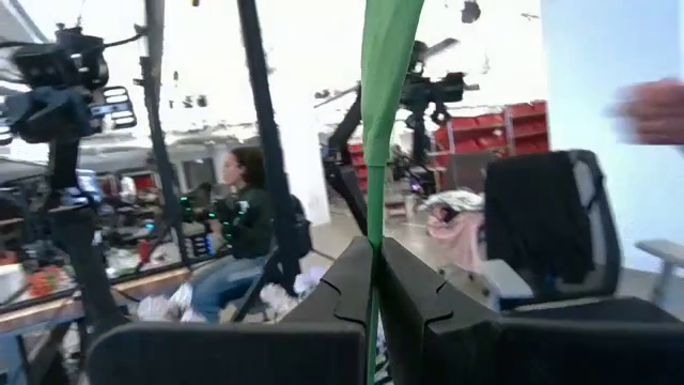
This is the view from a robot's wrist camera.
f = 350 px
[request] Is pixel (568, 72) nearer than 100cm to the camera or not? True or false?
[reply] false
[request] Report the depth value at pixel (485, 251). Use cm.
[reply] about 138.8cm
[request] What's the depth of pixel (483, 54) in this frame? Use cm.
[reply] about 439.3cm
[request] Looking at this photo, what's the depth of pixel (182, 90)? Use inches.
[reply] about 187.3in
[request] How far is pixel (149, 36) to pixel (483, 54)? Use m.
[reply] about 3.776m
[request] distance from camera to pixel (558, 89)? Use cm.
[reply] about 304.0cm
